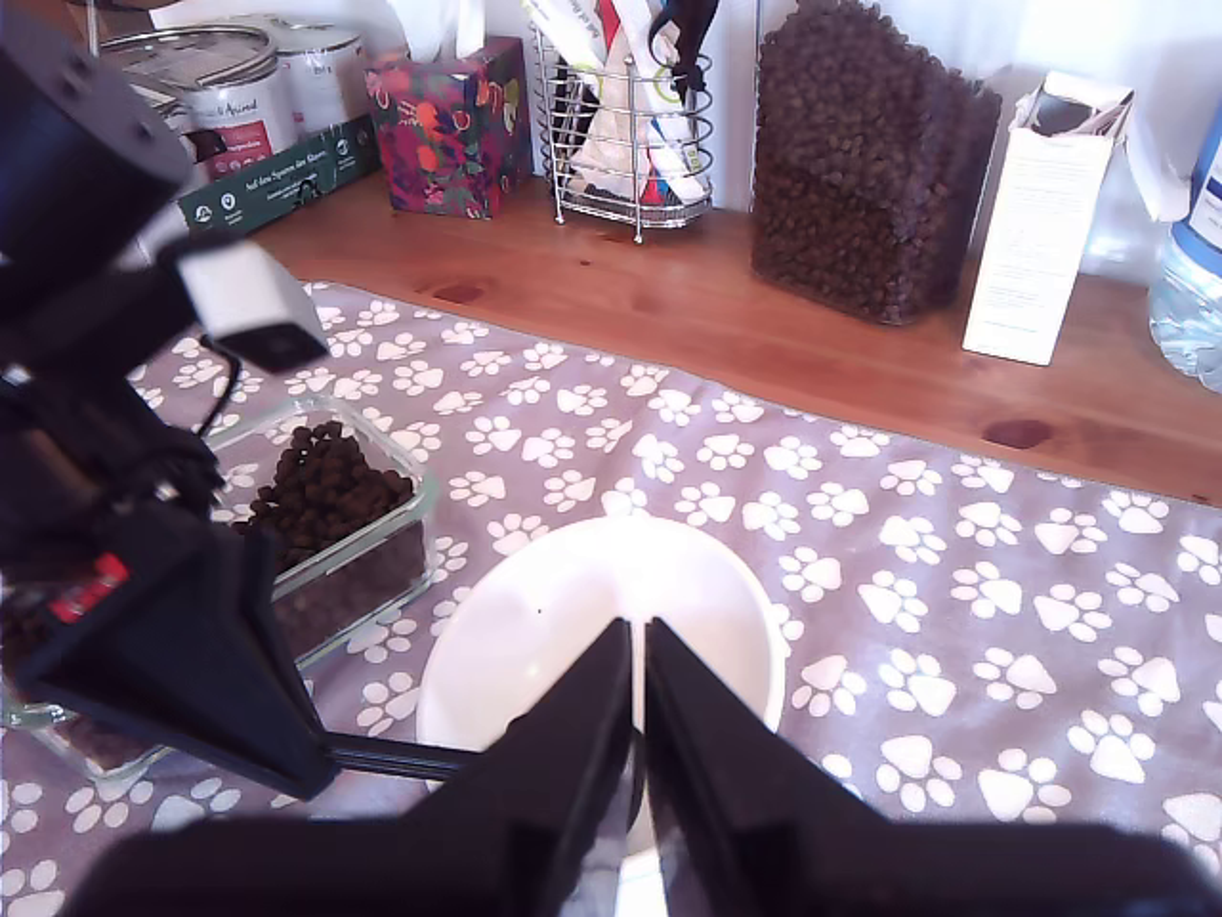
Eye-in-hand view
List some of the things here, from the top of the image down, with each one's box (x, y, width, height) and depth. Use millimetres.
1. bag of brown kibble: [752, 0, 249, 325]; 548 mm
2. metal food can: [233, 15, 136, 121]; 736 mm
3. metal food can: [99, 25, 199, 153]; 675 mm
4. metal wire basket: [533, 29, 181, 216]; 706 mm
5. floral tissue box: [367, 38, 166, 180]; 722 mm
6. white carton: [962, 73, 170, 292]; 493 mm
7. white bowl: [416, 518, 369, 233]; 345 mm

